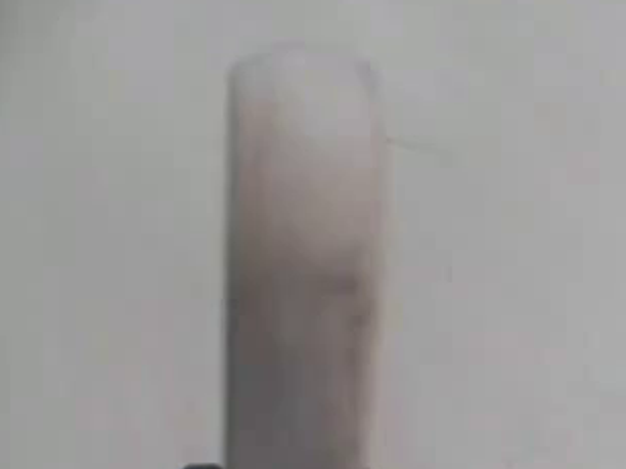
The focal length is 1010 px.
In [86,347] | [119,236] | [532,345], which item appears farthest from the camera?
[119,236]

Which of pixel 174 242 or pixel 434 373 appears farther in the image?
pixel 174 242

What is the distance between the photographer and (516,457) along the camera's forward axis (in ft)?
1.19

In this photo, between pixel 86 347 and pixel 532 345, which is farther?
pixel 86 347

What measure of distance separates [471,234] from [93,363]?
198mm

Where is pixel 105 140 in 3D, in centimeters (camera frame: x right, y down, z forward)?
(-13.6, -6.1, 65.5)

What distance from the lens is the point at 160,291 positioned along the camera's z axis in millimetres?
517

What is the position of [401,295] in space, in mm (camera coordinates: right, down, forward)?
(39, 27, 441)

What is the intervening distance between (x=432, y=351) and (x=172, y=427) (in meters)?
0.12

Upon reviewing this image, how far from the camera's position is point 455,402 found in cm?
38.9

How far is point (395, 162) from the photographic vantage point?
0.51 meters

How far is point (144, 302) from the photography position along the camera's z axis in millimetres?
516

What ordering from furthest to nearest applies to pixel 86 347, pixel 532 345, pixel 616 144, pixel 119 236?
pixel 119 236 → pixel 86 347 → pixel 616 144 → pixel 532 345

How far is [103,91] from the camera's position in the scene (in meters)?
0.71

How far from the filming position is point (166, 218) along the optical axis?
562 mm

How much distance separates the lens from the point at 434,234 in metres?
0.46

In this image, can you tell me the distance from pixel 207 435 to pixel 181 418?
1.9cm

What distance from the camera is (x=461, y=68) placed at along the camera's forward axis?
0.54 meters

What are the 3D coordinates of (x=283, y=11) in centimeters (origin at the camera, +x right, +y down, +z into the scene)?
(-2.0, -14.8, 67.5)

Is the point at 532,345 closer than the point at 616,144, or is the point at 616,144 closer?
the point at 532,345

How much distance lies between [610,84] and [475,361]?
16.5 cm

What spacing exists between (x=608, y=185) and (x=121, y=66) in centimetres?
40.0
